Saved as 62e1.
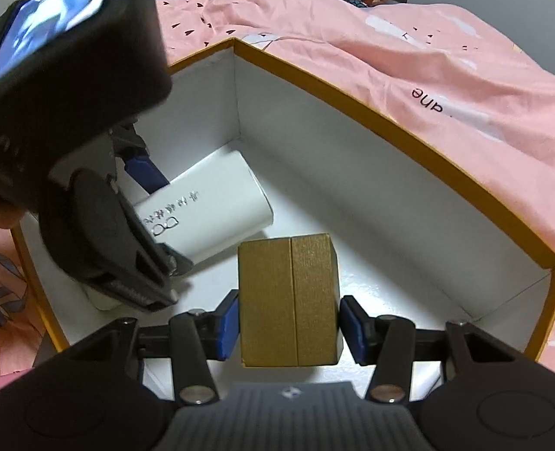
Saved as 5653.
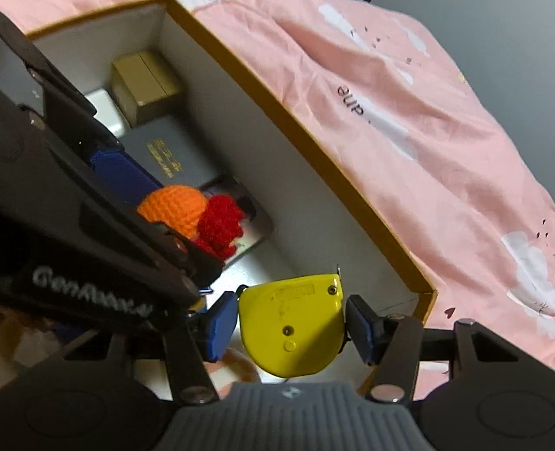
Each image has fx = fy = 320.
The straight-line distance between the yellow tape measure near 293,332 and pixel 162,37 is 9.9 inches.
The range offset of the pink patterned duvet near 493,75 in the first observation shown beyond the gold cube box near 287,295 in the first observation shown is 9.7 inches.
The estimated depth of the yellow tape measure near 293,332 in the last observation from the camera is 5.5 inches.
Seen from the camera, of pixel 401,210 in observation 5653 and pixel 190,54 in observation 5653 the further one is pixel 401,210 in observation 5653.
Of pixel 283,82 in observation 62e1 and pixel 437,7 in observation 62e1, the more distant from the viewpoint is pixel 437,7 in observation 62e1.
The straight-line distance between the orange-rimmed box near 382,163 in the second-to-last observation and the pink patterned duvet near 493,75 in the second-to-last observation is 14.0 inches.
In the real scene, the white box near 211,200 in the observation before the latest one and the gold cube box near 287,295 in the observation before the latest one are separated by 4.7 inches, point to point.
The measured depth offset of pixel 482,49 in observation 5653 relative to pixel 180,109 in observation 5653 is 40.3 inches.
